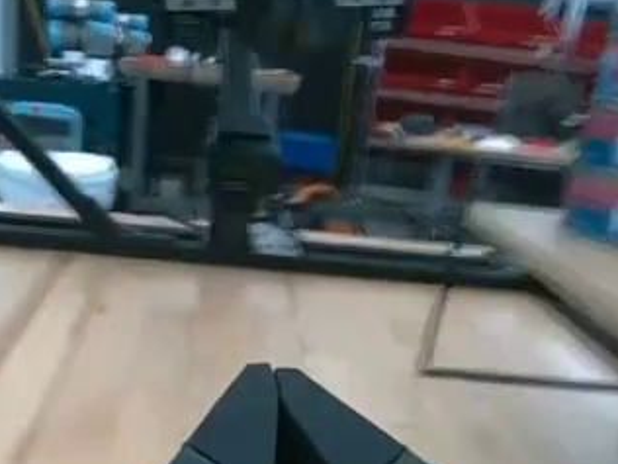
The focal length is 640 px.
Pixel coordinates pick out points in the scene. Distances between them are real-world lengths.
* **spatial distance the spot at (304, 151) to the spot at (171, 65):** 4.5 ft
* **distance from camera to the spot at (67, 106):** 8.9 ft
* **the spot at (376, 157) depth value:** 12.7 ft
